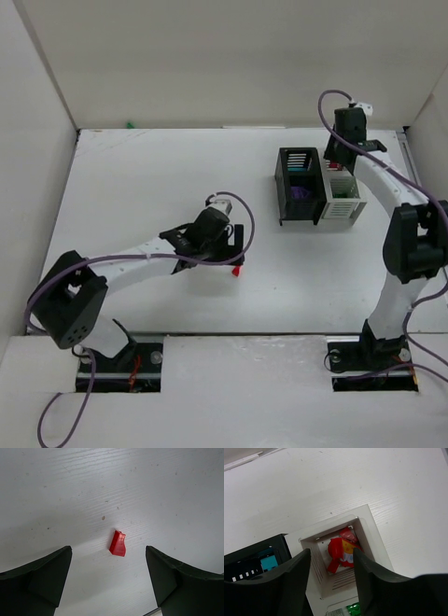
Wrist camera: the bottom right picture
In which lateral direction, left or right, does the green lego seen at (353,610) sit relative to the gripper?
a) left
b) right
b)
